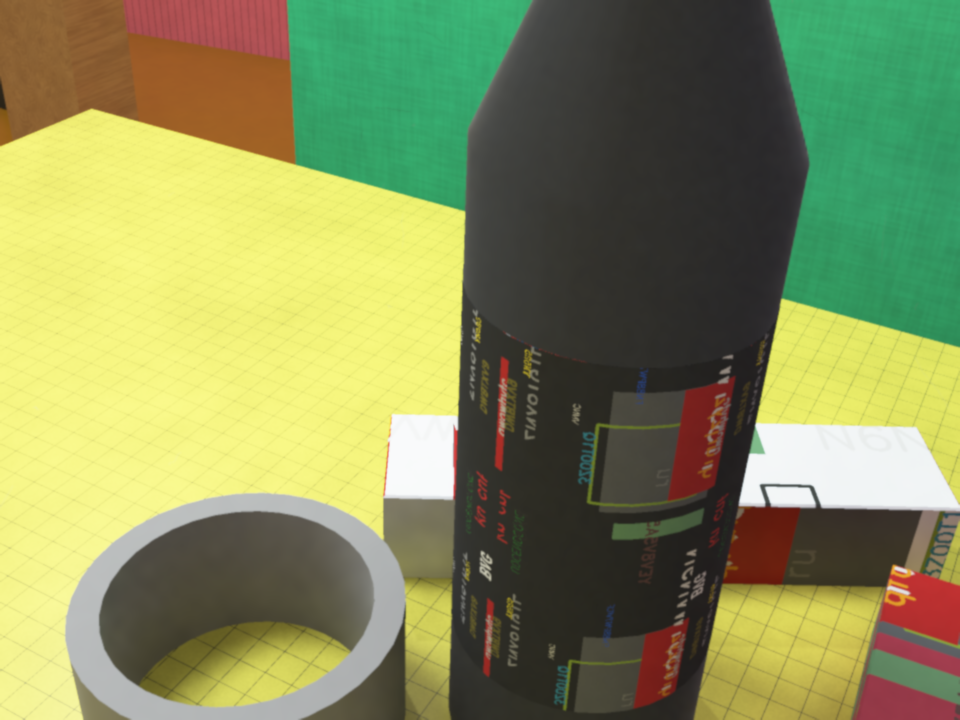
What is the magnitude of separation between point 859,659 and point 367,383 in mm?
231

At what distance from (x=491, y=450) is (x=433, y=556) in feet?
0.427

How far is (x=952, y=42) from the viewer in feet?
2.294

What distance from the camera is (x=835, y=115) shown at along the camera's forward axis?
754mm

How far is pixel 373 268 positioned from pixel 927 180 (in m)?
0.385

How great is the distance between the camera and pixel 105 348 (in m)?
0.517

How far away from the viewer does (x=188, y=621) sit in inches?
14.57

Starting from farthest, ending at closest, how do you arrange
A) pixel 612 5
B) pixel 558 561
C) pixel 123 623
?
pixel 123 623 > pixel 558 561 > pixel 612 5

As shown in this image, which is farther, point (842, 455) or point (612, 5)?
point (842, 455)

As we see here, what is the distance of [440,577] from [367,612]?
0.056 metres

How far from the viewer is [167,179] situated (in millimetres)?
669

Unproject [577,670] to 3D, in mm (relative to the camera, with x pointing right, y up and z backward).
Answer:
(25, -80, -297)

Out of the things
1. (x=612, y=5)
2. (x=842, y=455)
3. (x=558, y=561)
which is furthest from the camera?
(x=842, y=455)

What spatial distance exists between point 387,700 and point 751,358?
14.3 centimetres

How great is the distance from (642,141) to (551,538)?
0.101 m

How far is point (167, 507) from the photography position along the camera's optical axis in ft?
1.406

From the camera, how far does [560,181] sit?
0.230 meters

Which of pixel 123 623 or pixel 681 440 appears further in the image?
pixel 123 623

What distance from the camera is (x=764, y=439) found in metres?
0.416

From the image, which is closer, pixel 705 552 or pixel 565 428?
pixel 565 428

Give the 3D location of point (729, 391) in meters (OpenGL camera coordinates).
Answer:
(0.056, -0.007, -0.258)

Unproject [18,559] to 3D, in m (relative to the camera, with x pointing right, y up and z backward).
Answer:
(-0.161, -0.070, -0.403)

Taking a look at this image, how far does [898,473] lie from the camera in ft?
1.318
